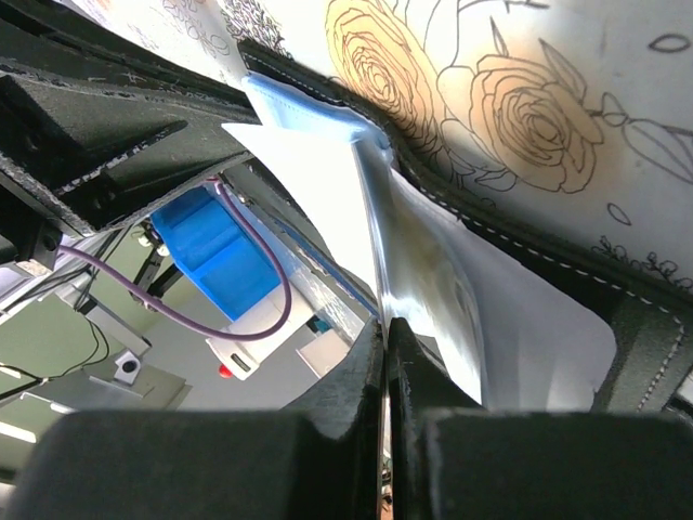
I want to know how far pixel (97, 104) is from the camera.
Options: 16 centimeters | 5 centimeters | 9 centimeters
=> 16 centimeters
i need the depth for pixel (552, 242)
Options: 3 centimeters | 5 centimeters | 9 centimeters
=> 9 centimeters
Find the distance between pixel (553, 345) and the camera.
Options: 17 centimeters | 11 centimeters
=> 11 centimeters
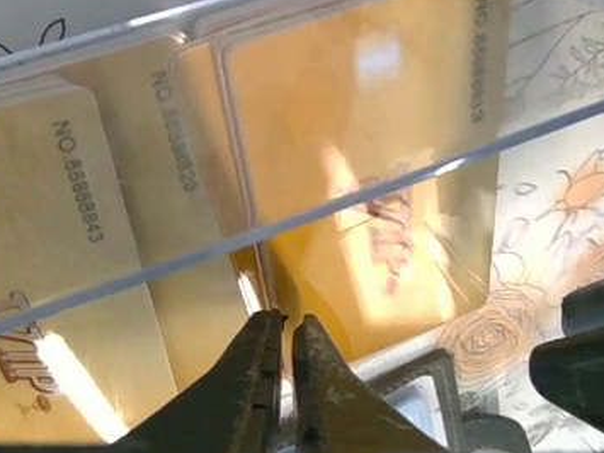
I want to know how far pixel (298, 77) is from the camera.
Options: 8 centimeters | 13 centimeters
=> 13 centimeters
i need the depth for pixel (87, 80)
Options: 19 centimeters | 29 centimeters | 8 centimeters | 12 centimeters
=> 12 centimeters
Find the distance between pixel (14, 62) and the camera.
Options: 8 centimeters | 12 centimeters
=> 12 centimeters
